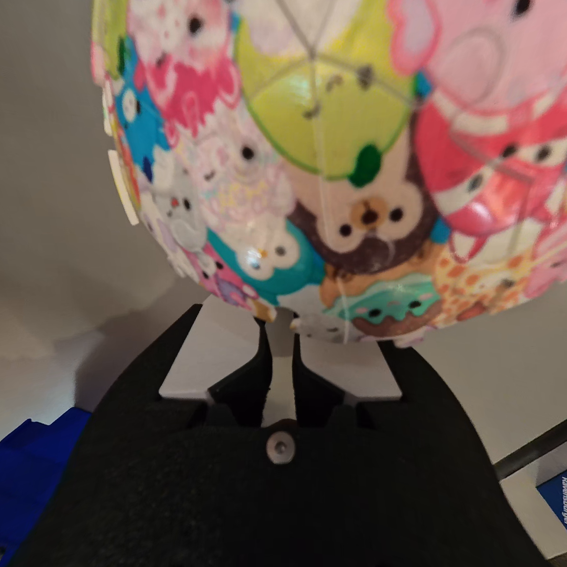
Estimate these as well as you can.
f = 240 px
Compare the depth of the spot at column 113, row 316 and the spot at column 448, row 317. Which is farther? The spot at column 113, row 316.
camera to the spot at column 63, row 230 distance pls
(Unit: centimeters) 18 centimeters.
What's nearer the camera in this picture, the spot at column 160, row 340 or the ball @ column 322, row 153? The ball @ column 322, row 153.
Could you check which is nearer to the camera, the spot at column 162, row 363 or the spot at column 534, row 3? The spot at column 534, row 3.
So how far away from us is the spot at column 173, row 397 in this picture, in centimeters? 6 centimeters.
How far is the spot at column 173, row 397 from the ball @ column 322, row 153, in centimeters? 7 centimeters.
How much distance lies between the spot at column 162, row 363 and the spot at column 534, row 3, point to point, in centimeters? 9 centimeters.
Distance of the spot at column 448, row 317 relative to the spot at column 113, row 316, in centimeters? 24 centimeters.
